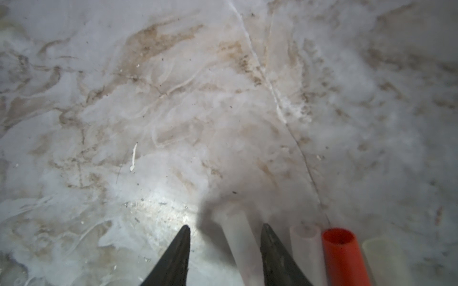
need to line the fingers up with the red-orange cap at pixel (343,257), which way, left or right?

Right.

How long is a straight line from the fingertips to the pale cap at pixel (306,247), in mm?

43 mm.

Please give the three-axis offset from the jaws to the yellowish cap at pixel (384,257). Use mm.

83 mm to the right, then 1 mm down, then 12 mm back.

